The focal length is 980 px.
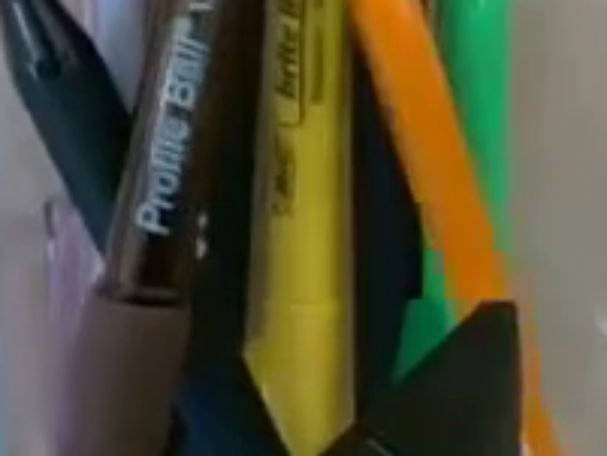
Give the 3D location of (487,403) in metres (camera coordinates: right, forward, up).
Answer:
(0.015, 0.080, -0.014)

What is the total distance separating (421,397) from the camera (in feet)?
0.268

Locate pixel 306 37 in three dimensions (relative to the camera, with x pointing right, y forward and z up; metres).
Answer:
(0.001, 0.121, 0.023)

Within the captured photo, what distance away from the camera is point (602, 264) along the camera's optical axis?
18.1cm

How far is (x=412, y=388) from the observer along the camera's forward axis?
0.273ft

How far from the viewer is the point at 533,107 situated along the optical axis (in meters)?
0.166

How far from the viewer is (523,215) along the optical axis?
0.172 metres

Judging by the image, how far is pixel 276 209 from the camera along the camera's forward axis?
127 mm

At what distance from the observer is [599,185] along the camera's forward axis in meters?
0.175

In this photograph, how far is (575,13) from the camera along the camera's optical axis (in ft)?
0.530

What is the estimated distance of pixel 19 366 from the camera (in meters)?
0.157
